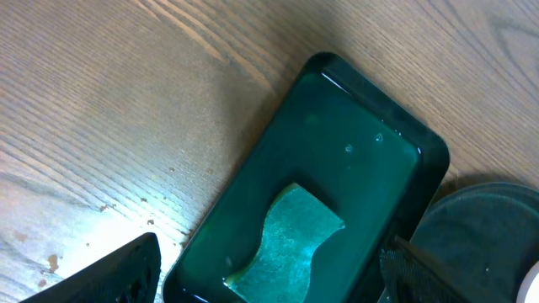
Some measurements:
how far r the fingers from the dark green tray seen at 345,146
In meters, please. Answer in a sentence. The separation between the fingertips and the dark green tray seen at 345,146 measures 0.224 m.
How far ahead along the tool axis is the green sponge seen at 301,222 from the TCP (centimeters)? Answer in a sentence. Counting only the direction the gripper points, the green sponge seen at 301,222 is ahead of the jaw tips by 13.2 cm.
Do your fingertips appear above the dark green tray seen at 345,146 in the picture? No.
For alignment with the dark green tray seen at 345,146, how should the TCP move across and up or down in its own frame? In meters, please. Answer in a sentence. In the gripper's own frame, pointing the fingers straight at the dark green tray seen at 345,146 calls for a shift of 0.082 m right and 0.054 m down.
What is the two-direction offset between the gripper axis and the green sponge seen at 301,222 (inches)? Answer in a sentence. The sideways and vertical offset from the gripper's axis to the green sponge seen at 301,222 is 1.1 in right and 4.0 in down.
